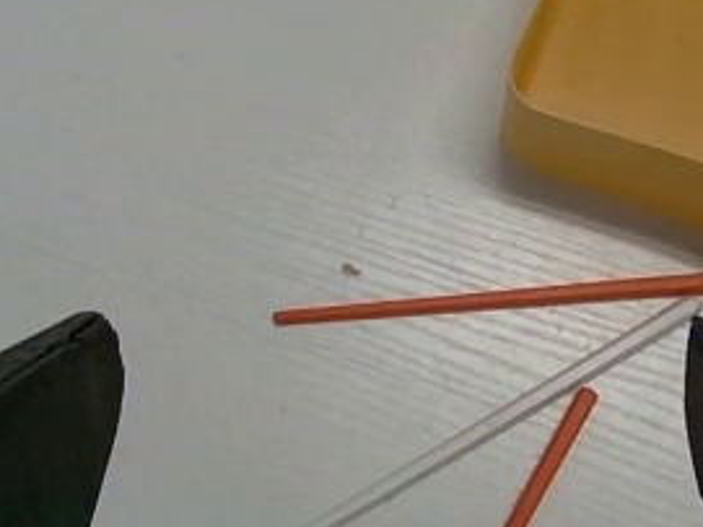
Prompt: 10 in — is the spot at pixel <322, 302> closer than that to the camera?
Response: No.

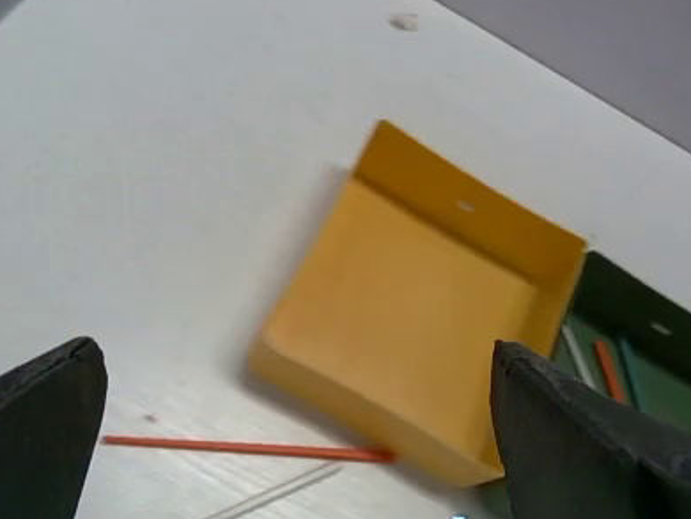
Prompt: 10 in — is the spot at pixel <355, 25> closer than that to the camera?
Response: No.

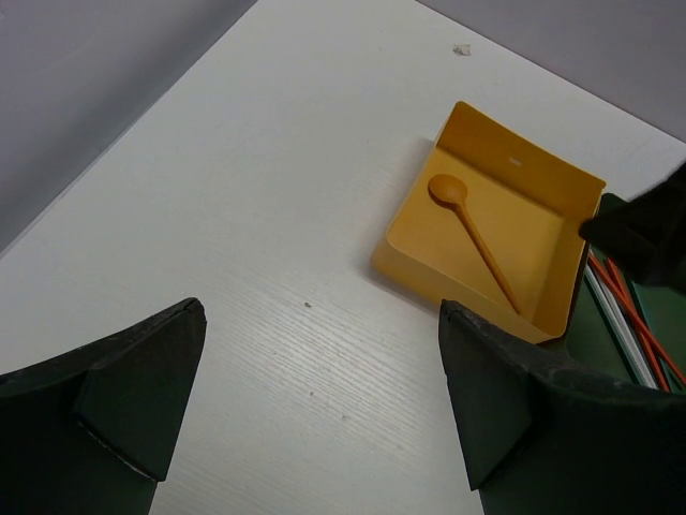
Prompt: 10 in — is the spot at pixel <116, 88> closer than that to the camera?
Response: No.

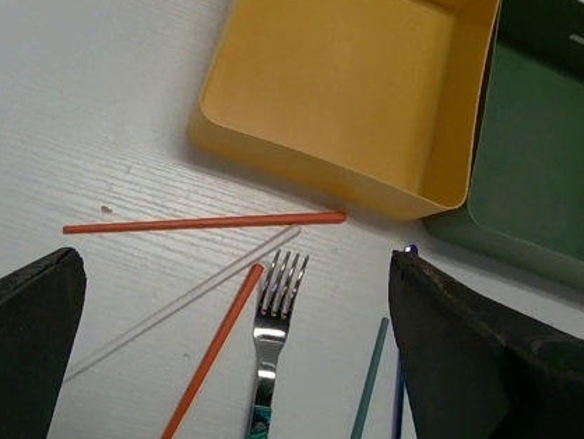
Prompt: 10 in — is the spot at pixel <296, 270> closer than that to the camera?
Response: No.

